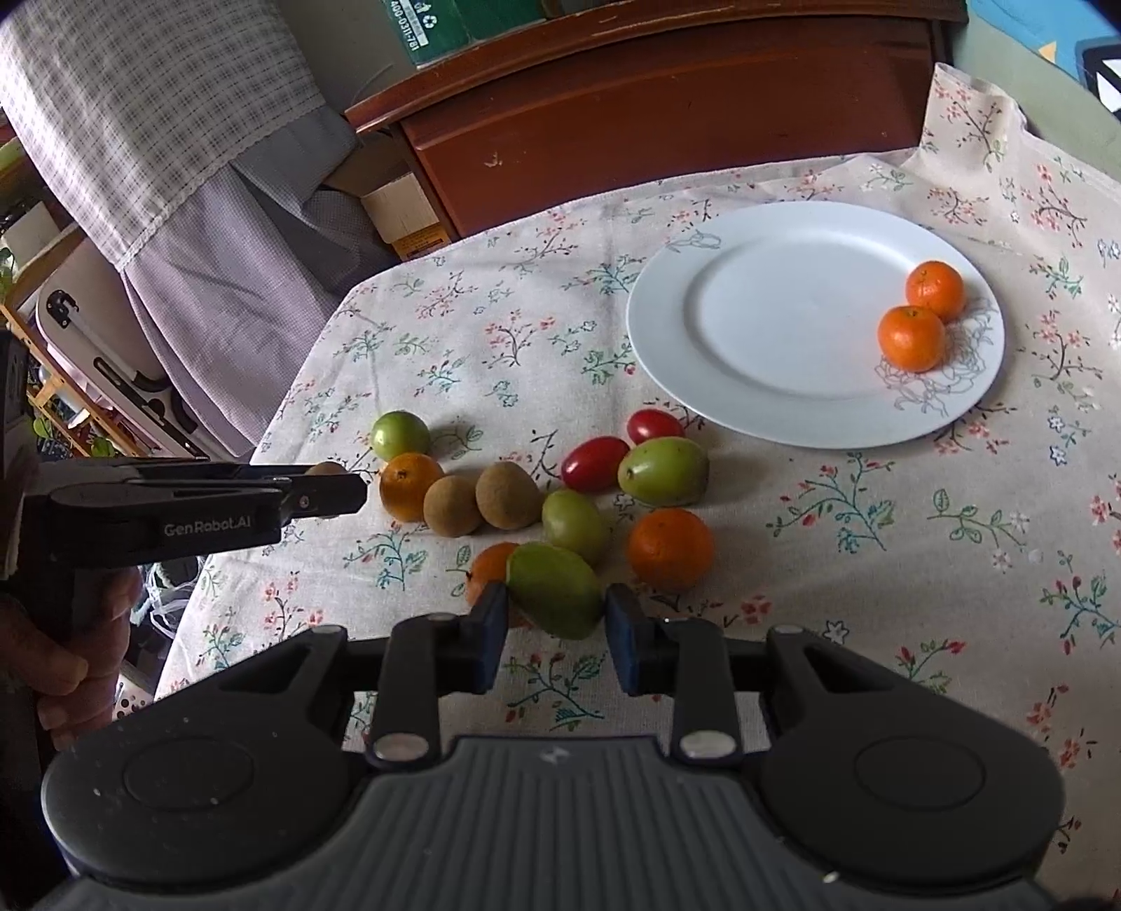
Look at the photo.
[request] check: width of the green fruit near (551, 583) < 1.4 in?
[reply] yes
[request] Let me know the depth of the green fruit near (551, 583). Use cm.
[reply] around 14.1 cm
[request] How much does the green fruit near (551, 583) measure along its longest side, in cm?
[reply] around 3.2 cm
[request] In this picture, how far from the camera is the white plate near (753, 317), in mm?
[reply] around 251 mm
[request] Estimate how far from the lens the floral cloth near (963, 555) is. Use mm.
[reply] around 144 mm
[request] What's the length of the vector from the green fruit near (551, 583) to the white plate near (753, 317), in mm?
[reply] around 188 mm
